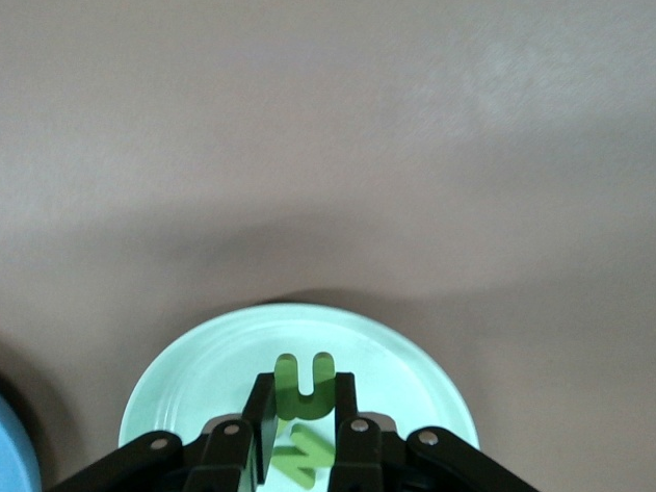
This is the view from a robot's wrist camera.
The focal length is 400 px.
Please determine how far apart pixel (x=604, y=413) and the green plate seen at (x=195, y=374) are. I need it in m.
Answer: 0.240 m
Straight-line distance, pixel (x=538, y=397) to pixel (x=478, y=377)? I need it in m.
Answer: 0.038 m
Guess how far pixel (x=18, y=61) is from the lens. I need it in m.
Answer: 0.210 m
